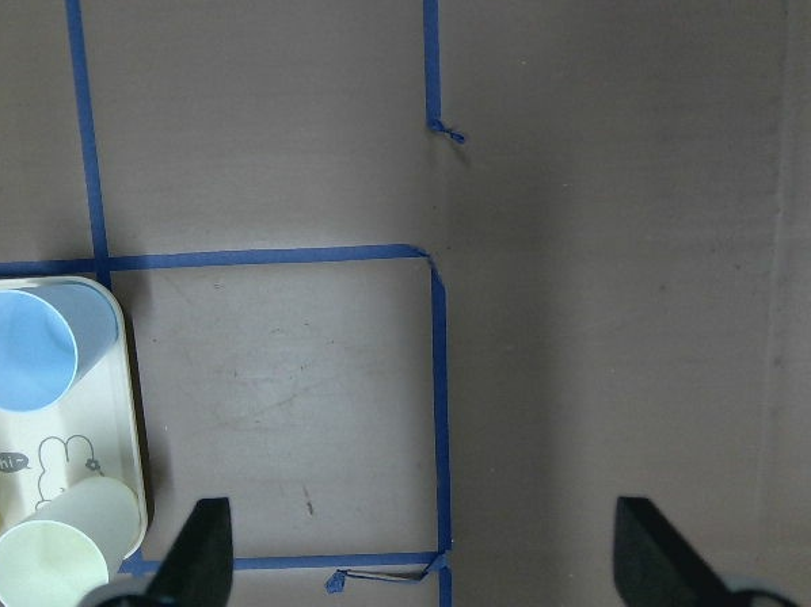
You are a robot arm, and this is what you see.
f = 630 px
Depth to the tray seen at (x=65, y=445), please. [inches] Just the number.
18.7
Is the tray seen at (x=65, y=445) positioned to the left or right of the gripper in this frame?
left
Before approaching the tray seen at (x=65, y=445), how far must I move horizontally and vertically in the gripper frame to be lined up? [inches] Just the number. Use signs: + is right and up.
-9.9, -3.9
